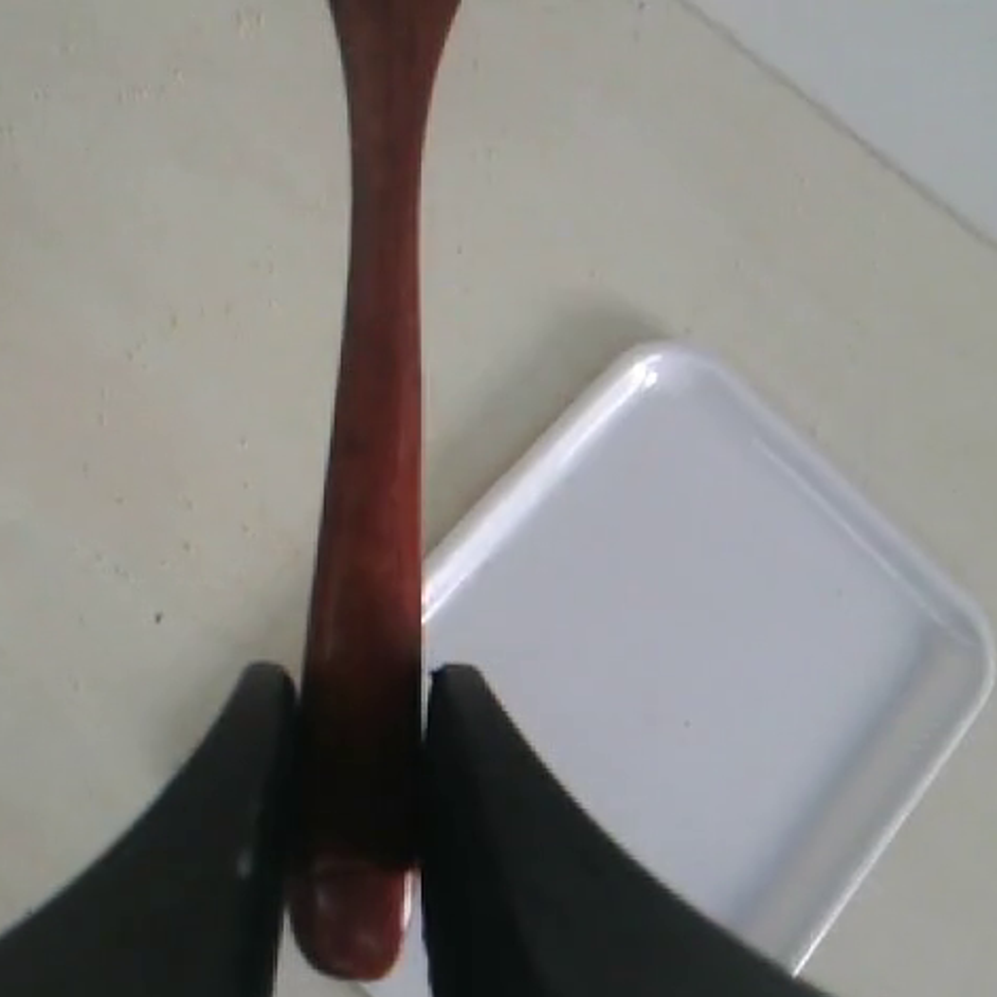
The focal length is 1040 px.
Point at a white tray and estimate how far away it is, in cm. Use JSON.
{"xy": [739, 665], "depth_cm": 40.4}
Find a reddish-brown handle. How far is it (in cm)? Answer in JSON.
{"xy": [363, 650], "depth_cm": 10.6}
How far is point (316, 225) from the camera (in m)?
0.410
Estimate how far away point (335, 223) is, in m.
0.411
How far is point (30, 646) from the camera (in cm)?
35.8
